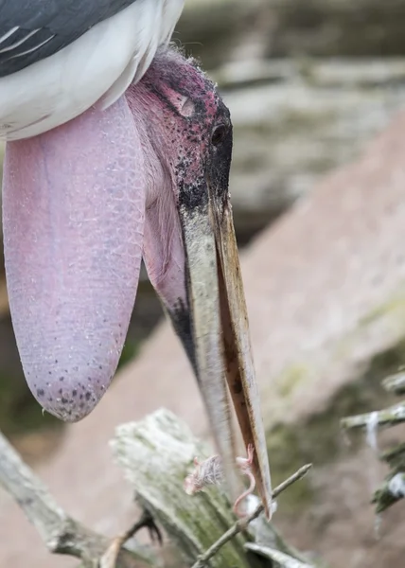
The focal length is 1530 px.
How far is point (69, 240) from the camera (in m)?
1.153
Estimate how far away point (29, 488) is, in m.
1.422
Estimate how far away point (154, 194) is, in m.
1.208
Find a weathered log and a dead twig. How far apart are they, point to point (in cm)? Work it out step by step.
Weathered log: pixel (181, 512), depth: about 133.2 cm
Dead twig: pixel (248, 519), depth: about 123.5 cm
Gap in the image plane: about 5.6 cm
Depth gap = 133.2 - 123.5 = 9.7 cm
Straight-line distance = sqrt(gap in the image plane^2 + depth gap^2) = sqrt(5.6^2 + 9.7^2) = 11.2 cm
